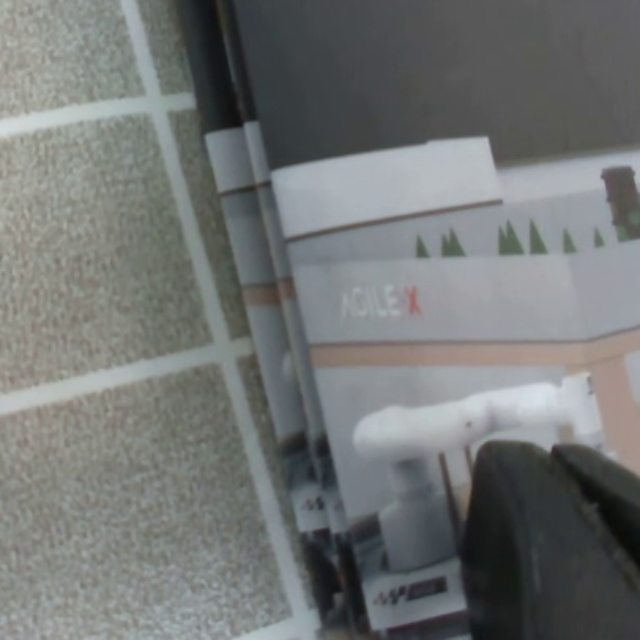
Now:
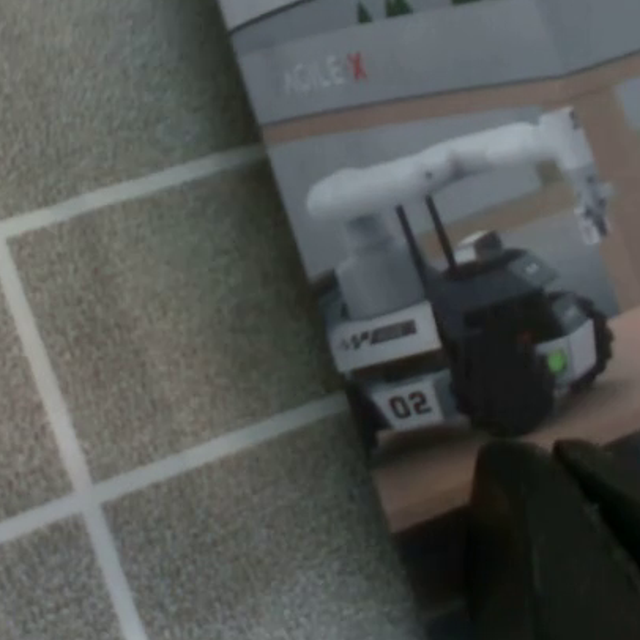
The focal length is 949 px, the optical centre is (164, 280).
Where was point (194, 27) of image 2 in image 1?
[136, 220]
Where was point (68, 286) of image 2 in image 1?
out of view
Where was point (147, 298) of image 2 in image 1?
[51, 517]
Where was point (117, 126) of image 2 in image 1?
[42, 322]
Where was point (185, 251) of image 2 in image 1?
[98, 465]
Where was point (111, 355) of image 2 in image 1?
[3, 581]
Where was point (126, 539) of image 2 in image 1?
out of view
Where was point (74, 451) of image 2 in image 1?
out of view
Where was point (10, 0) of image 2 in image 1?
out of view
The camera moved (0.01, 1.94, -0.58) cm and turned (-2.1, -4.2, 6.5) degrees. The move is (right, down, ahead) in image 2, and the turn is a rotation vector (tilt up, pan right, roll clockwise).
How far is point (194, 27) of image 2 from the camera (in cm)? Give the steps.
In image 1: (136, 220)
Lens distortion: small
Without the rotation = (136, 220) rotated by (2.1, 4.2, -6.5) degrees = (197, 185)
Shift in y = 185 − 27 = 158 px
Pixels from centre = 185 − 280 = -95 px
Depth = (focal length × move down − pixels from centre × move ahead) ÷ shift = (949 × 1.94 − (-95) × (-0.58)) ÷ 158 = (1841.06 − 55.1) ÷ 158 = 1785.96 ÷ 158 = 11.3 cm
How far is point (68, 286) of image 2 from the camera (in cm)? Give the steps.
In image 1: out of view, so can't triangulate
Depth ≈ 10.3 cm
